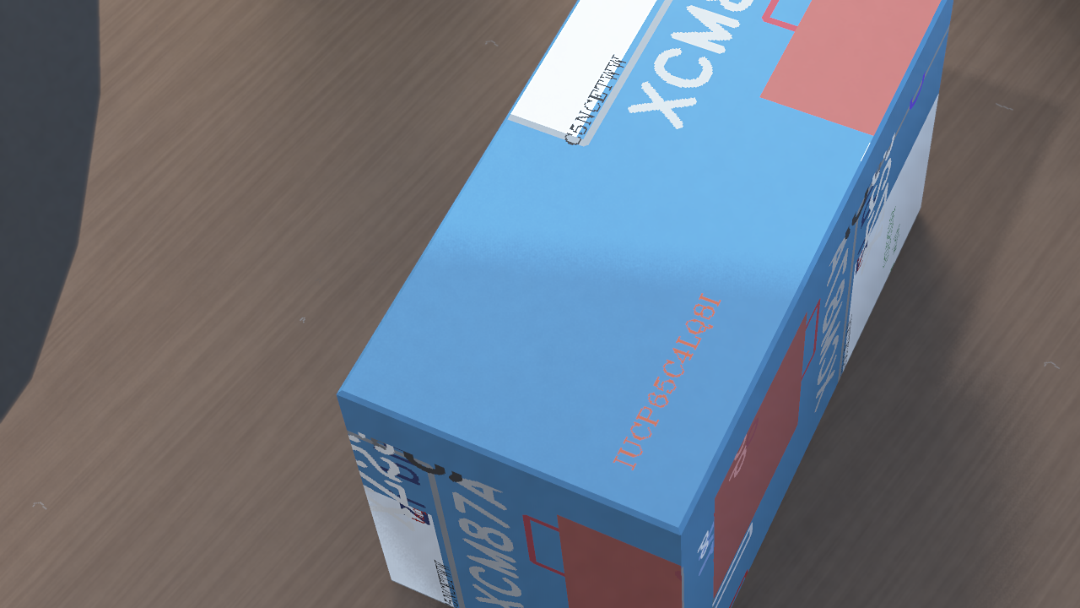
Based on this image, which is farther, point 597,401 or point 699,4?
point 699,4

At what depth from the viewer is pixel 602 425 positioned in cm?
34.6

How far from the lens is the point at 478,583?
39.5 cm

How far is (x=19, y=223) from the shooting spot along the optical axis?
0.602 ft

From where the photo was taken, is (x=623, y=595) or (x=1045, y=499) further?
(x=1045, y=499)

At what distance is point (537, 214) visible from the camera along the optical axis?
36.9 cm

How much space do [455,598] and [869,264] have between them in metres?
0.11

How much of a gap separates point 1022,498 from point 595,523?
0.11m

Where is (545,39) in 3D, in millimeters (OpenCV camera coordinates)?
(1, -63, 491)

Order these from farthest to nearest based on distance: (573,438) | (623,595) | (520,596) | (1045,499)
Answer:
(1045,499), (520,596), (623,595), (573,438)

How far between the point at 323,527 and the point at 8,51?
0.26 m

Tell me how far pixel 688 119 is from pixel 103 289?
0.15m

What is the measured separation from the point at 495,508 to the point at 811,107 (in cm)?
9.4

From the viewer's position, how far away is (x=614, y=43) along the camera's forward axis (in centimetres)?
38.9

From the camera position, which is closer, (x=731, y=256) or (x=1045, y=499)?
(x=731, y=256)

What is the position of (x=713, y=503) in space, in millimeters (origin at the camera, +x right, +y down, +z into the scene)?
(30, 34, 351)

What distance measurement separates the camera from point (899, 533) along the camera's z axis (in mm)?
416

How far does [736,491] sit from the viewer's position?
1.206 feet

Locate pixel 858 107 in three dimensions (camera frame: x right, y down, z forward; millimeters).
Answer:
(58, -36, 378)

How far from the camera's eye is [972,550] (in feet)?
1.36

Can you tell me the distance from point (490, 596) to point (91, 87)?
8.58 inches

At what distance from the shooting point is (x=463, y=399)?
35.0cm

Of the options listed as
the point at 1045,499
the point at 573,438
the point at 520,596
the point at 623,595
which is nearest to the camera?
the point at 573,438
